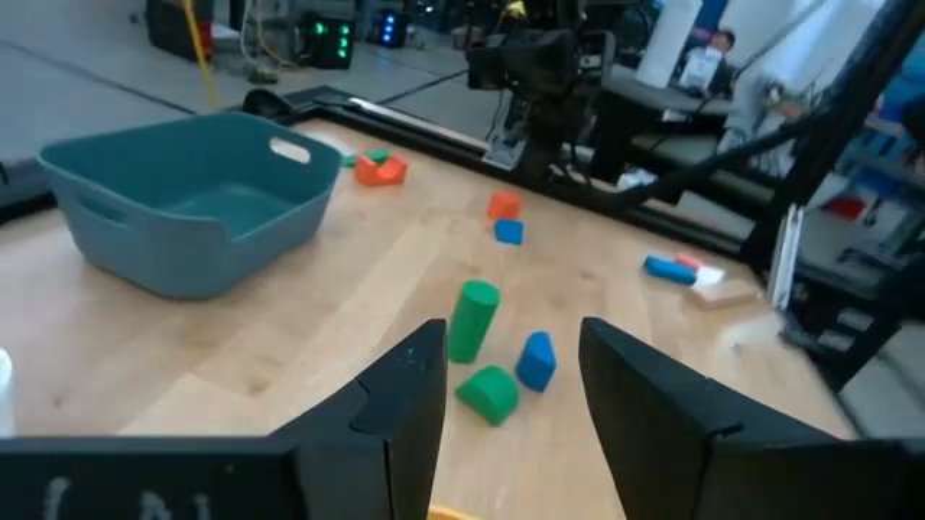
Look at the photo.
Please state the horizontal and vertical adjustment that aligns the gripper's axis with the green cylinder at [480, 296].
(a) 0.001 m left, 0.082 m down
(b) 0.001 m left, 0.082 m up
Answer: (a) 0.001 m left, 0.082 m down
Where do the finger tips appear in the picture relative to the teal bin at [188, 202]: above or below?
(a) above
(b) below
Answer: (b) below
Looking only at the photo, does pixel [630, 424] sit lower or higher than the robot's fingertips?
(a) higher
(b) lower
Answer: (b) lower
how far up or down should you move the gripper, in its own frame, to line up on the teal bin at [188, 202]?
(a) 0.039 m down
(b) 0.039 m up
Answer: (a) 0.039 m down
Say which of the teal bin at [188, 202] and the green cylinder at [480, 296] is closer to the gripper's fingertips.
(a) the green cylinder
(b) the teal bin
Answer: (a) the green cylinder
